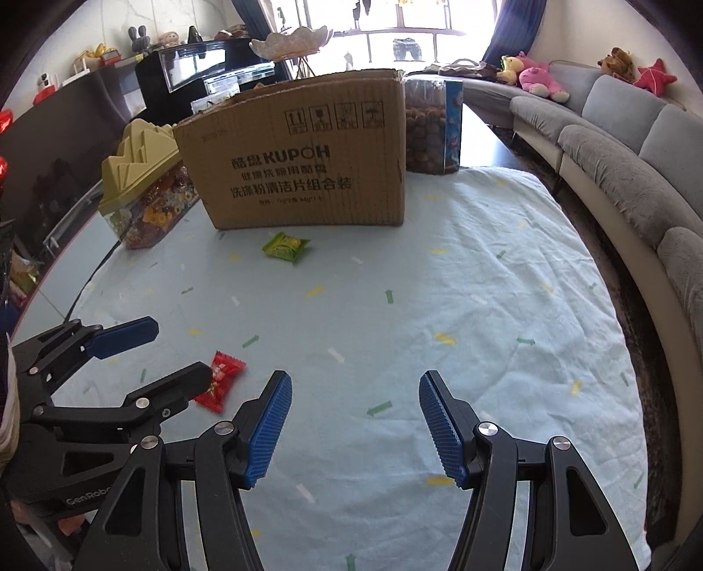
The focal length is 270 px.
Give me the difference in range between the surface at column 382, row 206 and the surface at column 329, row 155, the first being farther. Measure in millimetres.
=> Something like 38 millimetres.
How far from the camera would you say the surface at column 262, row 369 is in millimetres?
=> I'd say 182 millimetres.
At what distance from the camera does the surface at column 551, row 382 appear in millimetres?
=> Depth: 147 millimetres.
Ranking the surface at column 244, row 315 and the surface at column 164, row 413 by distance from the camera, which comes out farther?
=> The surface at column 244, row 315, by depth.
please estimate depth for the surface at column 486, row 319
Measure in millimetres.
=> That's 188 millimetres.
